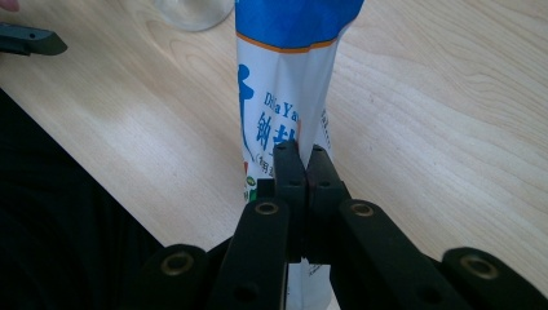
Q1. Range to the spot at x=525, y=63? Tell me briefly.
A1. It's 237 mm away.

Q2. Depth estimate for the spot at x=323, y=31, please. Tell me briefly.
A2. Roughly 89 mm from the viewpoint.

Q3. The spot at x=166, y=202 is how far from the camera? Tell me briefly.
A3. About 245 mm.

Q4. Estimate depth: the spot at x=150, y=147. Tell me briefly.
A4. The depth is 250 mm.

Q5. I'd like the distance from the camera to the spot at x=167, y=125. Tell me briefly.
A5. 251 mm, roughly.

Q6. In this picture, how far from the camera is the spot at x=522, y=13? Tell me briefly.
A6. The camera is 240 mm from the spot at x=522, y=13.

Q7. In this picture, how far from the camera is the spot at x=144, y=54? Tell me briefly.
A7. 257 mm from the camera.

